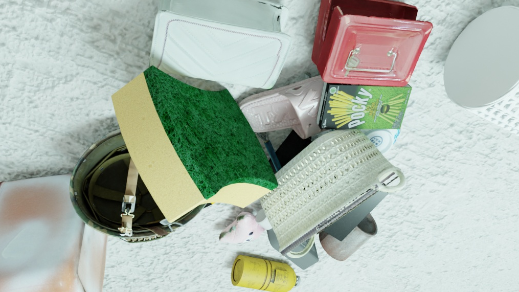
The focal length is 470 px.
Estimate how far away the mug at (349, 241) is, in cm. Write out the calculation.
Opposite edges: (322, 247), (377, 226)
True size ~ 13.5 cm
Size in pixels = sqrt((377 - 322)**2 + (247 - 226)**2) = 59 px
Distance from the camera = focal length * true size / size in pixels = 470 * 13.5 / 59 = 107.5 cm
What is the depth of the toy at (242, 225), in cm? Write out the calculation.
Opposite edges: (220, 241), (254, 215)
True size ~ 9.3 cm
Size in pixels = sqrt((254 - 220)**2 + (241 - 215)**2) = 43 px
Distance from the camera = focal length * true size / size in pixels = 470 * 9.3 / 43 = 101.7 cm
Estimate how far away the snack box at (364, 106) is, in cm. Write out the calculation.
Opposite edges: (319, 106), (406, 107)
True size ~ 14.5 cm
Size in pixels = sqrt((406 - 319)**2 + (107 - 106)**2) = 87 px
Distance from the camera = focal length * true size / size in pixels = 470 * 14.5 / 87 = 78.3 cm
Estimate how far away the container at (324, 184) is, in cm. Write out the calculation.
Opposite edges: (268, 224), (386, 158)
True size ~ 23.7 cm
Size in pixels = sqrt((386 - 268)**2 + (224 - 158)**2) = 135 px
Distance from the camera = focal length * true size / size in pixels = 470 * 23.7 / 135 = 82.5 cm
